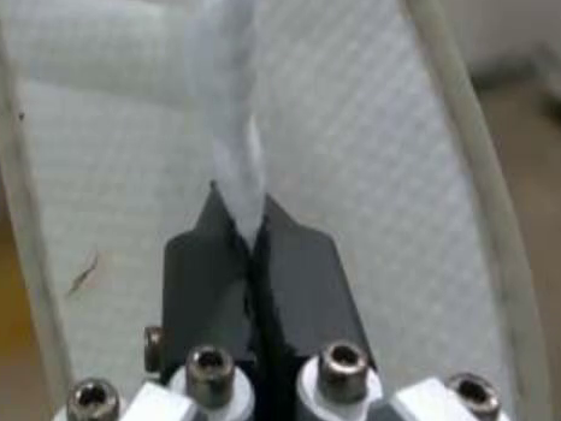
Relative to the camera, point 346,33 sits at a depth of 17.0 cm.
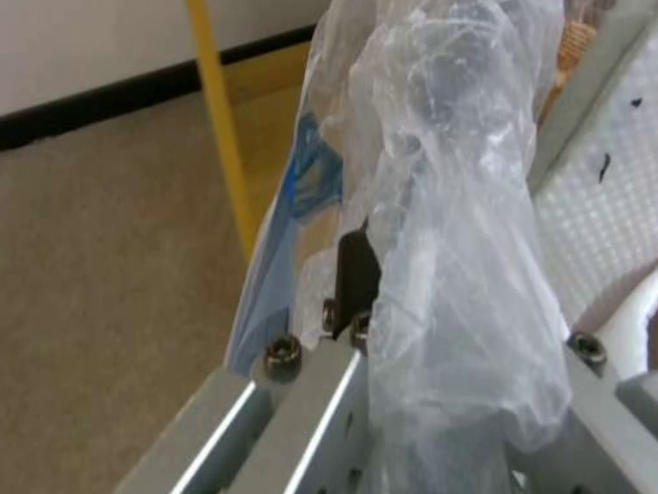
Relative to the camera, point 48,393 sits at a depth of 53.3 cm.
